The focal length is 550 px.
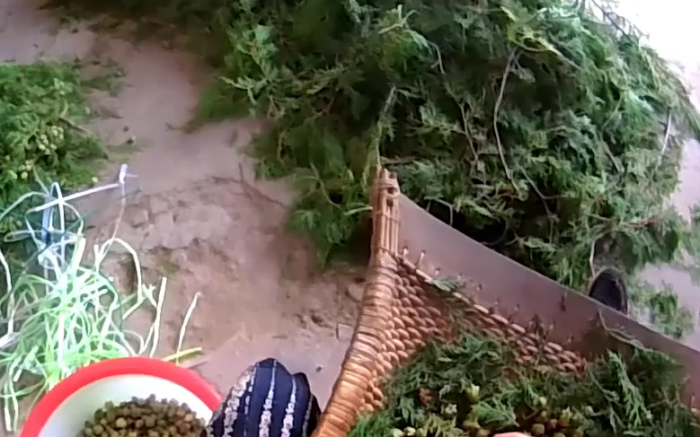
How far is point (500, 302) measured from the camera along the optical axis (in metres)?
0.56

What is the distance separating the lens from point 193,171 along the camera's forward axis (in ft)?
3.73

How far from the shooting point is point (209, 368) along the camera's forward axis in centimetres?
89.5

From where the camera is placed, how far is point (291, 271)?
1.03 meters

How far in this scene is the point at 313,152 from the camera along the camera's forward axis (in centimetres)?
108.6

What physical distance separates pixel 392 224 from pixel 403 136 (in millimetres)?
560

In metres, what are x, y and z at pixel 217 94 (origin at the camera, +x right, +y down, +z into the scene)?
(-0.284, -0.278, 1.182)

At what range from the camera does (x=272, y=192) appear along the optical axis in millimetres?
1100

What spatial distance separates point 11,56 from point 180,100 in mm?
608

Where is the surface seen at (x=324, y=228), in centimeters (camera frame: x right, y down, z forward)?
(-4.7, 1.8, 102.9)

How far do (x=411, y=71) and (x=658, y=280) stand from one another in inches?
26.20

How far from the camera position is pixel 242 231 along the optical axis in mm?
1062

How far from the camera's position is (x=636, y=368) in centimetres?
50.7

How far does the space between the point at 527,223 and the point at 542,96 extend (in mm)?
246

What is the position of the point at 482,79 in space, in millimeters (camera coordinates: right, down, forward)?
(270, -267, 1041)

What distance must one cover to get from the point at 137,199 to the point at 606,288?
930mm

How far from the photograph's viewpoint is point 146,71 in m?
1.30
